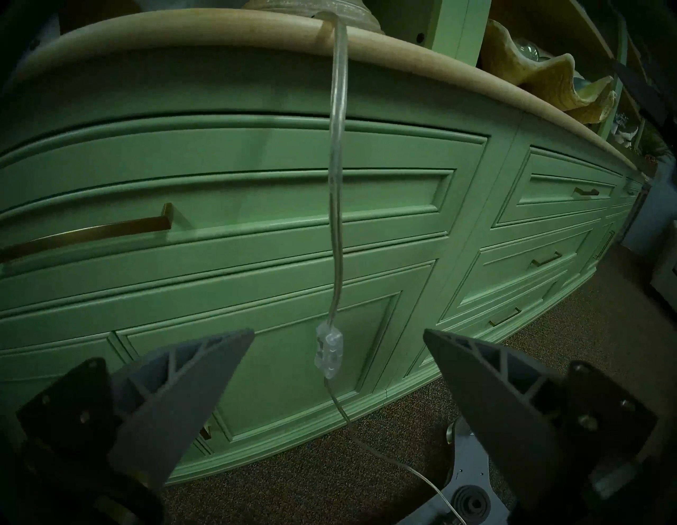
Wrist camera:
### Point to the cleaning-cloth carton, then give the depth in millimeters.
I can't find the cleaning-cloth carton in this picture.

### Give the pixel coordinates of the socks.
I can't see the socks here.

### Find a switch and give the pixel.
[328, 353]

